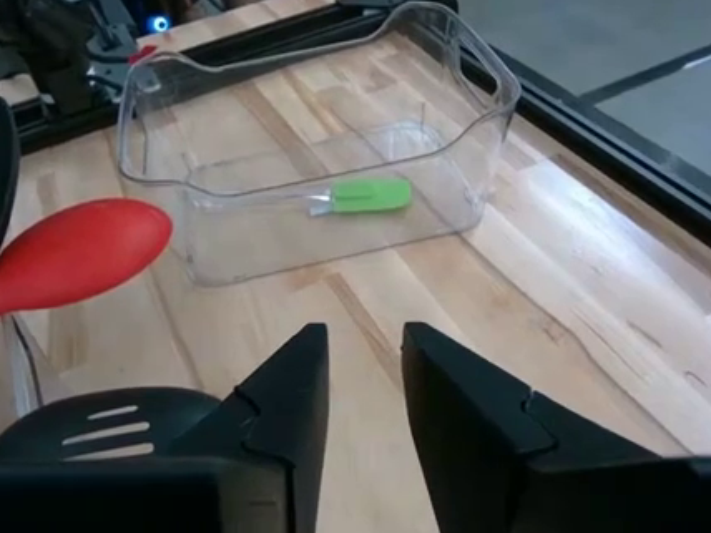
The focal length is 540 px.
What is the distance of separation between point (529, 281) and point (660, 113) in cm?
190.7

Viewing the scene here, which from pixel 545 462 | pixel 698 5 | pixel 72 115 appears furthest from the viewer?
pixel 698 5

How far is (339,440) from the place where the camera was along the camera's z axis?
0.992 feet

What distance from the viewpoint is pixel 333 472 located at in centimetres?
29.1

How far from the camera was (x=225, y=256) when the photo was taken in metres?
0.36

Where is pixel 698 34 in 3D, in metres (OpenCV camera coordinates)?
(1.405, -0.955, 2.269)

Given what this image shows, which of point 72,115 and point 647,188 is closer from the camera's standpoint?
point 647,188

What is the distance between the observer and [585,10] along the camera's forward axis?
8.126 feet

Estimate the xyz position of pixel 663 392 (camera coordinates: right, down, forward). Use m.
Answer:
(0.172, 0.071, 0.311)

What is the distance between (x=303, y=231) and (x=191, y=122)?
24.2 cm

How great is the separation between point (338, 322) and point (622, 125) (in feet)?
6.14

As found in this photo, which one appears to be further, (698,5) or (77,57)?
(698,5)

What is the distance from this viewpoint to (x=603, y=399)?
31.0 centimetres

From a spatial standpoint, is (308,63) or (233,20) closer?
(308,63)

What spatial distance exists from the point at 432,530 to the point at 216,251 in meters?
0.21

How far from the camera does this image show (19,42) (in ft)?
1.47

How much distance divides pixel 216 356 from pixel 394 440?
0.410 feet

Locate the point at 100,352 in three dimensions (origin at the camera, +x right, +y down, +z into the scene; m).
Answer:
(-0.170, 0.058, 0.352)

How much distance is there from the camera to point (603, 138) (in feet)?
1.46

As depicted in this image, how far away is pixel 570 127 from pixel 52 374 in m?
0.44

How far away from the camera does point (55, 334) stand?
36.3cm

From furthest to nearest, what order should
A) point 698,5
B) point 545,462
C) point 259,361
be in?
point 698,5 > point 259,361 > point 545,462

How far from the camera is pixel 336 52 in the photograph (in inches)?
23.69
